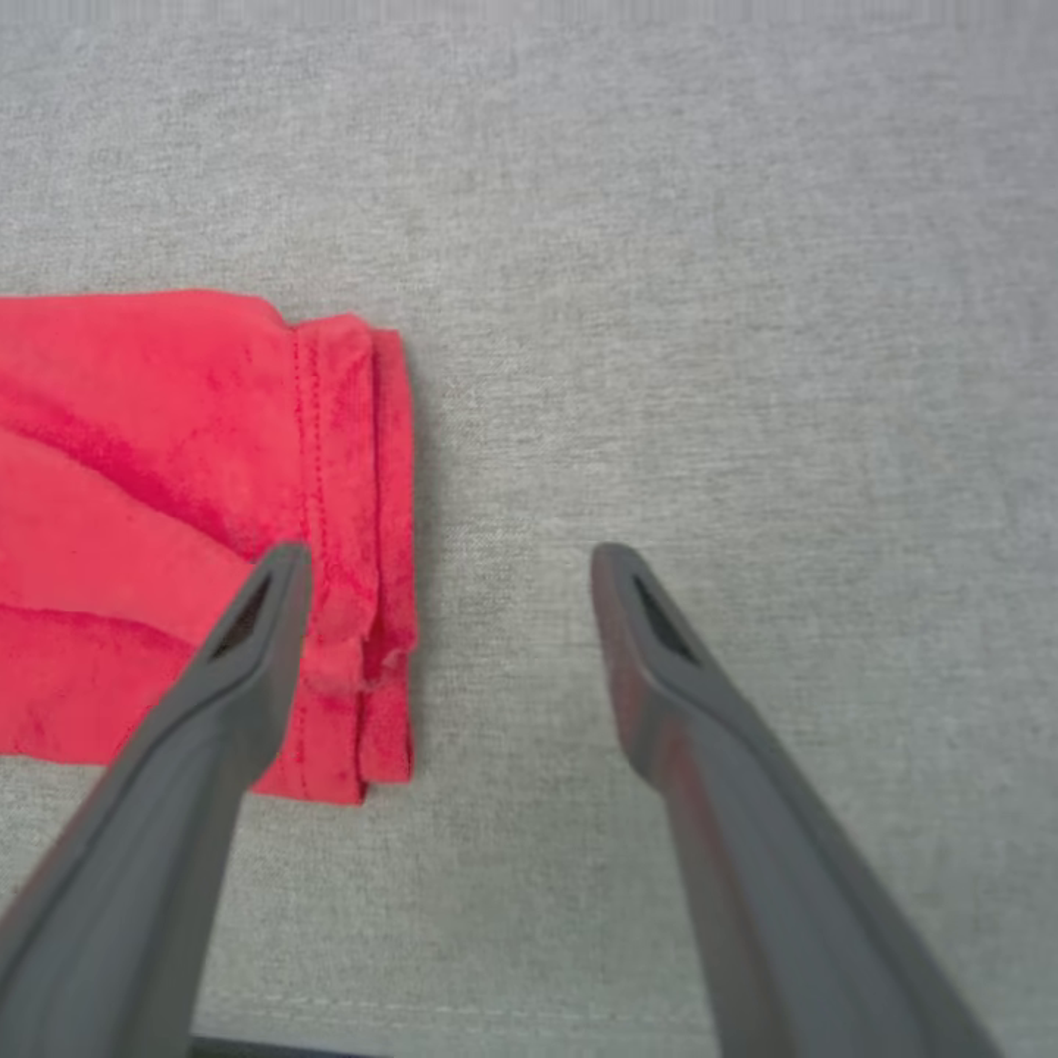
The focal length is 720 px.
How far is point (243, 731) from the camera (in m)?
0.08
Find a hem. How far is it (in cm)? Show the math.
Location: (346, 485)
Opposite edges: (308, 798), (347, 316)
Span in the image = sqrt((347 - 308)**2 + (798 - 316)**2) = 484 px
Physical span ~ 11.7 cm
Depth = focal length * physical span / span in the image = 720 * 11.7 / 484 = 17.4 cm
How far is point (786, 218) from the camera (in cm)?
19.1
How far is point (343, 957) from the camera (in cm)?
17.8
